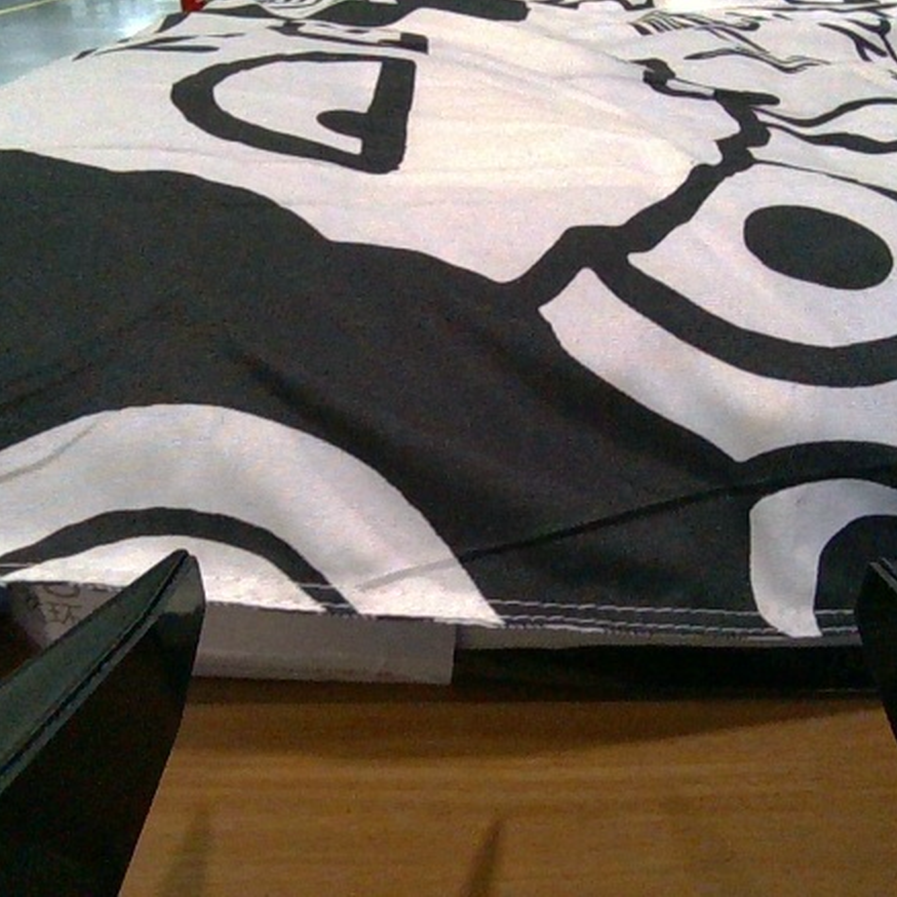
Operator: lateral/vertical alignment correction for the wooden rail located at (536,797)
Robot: right: 1.8cm, down: 16.3cm
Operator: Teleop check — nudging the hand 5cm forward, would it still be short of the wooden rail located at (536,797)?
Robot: yes
